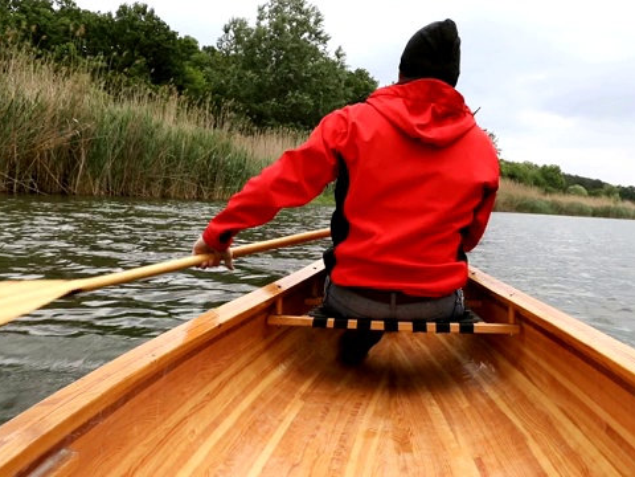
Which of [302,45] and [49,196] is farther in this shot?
[302,45]

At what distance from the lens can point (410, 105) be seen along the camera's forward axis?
190 cm

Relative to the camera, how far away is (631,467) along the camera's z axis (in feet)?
4.51

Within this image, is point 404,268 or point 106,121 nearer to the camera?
point 404,268

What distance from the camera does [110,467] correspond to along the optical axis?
1.25m

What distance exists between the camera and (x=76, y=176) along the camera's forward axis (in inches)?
353

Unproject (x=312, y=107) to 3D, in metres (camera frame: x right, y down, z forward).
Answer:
(-0.21, -6.17, 28.29)

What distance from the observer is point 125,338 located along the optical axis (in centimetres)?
289

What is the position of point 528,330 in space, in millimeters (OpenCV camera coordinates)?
(751, 327, 2093)

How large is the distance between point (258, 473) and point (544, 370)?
1.01m

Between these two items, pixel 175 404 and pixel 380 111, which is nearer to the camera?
pixel 175 404

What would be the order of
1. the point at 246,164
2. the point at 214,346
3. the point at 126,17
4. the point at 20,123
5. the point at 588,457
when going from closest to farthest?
the point at 588,457
the point at 214,346
the point at 20,123
the point at 246,164
the point at 126,17

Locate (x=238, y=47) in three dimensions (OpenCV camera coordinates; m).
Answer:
(-4.01, -9.77, 30.76)

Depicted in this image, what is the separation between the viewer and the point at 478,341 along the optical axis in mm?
2539

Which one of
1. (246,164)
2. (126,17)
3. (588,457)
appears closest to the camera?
(588,457)

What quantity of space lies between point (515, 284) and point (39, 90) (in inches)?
254

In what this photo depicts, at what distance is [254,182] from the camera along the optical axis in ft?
6.18

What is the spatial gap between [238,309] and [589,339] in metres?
1.07

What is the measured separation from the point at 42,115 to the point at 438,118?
7.31 m

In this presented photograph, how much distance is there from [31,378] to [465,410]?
1.66m

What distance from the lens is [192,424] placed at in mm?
1595

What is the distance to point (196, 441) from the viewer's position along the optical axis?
5.10ft

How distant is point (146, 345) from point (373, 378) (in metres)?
1.07
